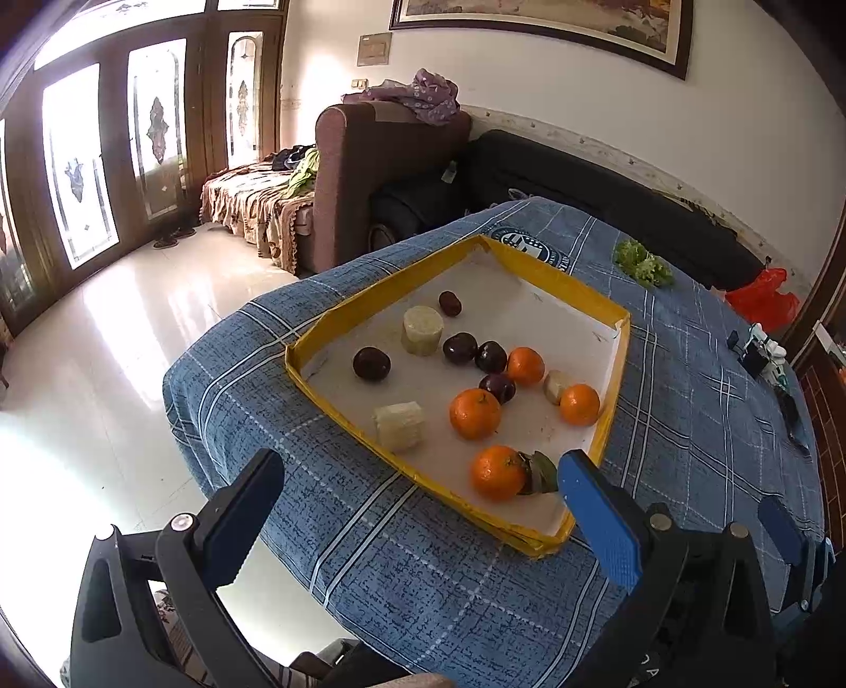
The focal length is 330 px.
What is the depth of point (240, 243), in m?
1.889
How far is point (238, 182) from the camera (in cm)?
173.9
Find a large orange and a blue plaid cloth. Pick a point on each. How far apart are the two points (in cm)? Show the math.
Large orange: at (474, 412), depth ≈ 22.0 cm
Blue plaid cloth: at (427, 588), depth ≈ 14.9 cm
Difference in the image plane ≈ 9.8 cm
Depth difference = 22.0 - 14.9 = 7.1 cm
Distance = sqrt(difference in the image plane^2 + depth difference^2) = sqrt(9.8^2 + 7.1^2) = 12.1 cm
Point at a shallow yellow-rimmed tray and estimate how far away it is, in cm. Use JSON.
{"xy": [518, 302], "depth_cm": 37.5}
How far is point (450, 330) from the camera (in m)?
0.318
